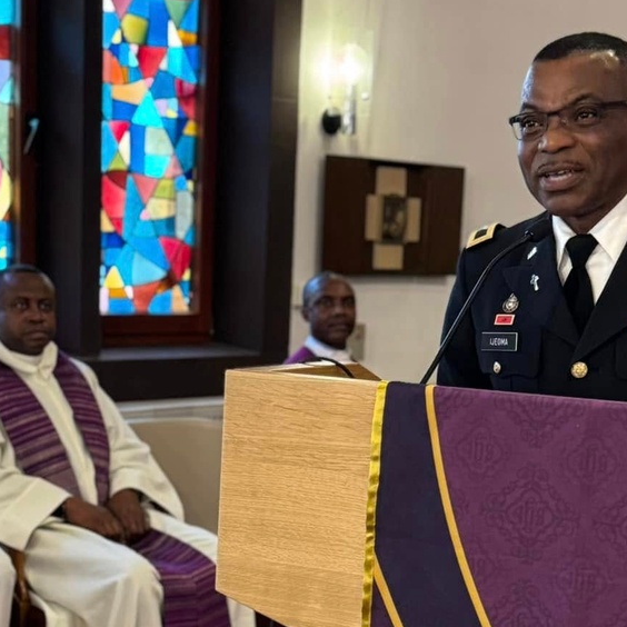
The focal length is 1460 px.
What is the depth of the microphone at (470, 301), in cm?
177.2
